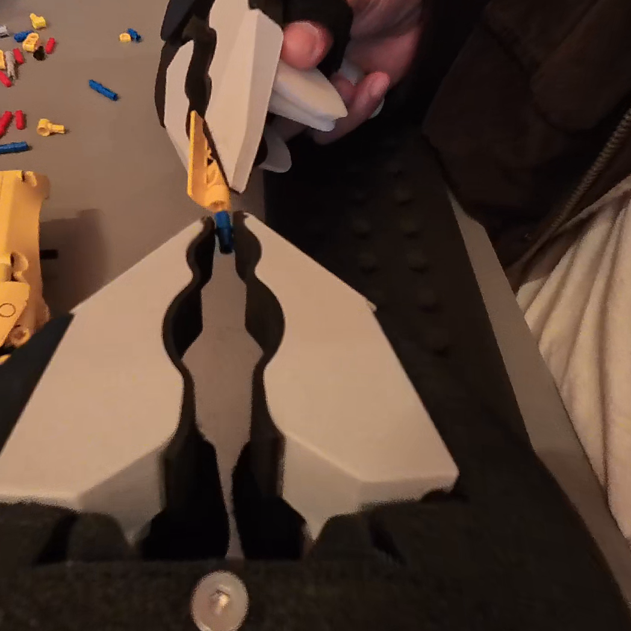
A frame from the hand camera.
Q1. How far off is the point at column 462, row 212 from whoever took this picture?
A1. About 305 mm

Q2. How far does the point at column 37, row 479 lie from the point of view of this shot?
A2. About 62 mm

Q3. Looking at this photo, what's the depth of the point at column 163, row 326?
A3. About 89 mm

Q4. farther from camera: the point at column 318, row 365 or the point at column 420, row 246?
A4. The point at column 420, row 246

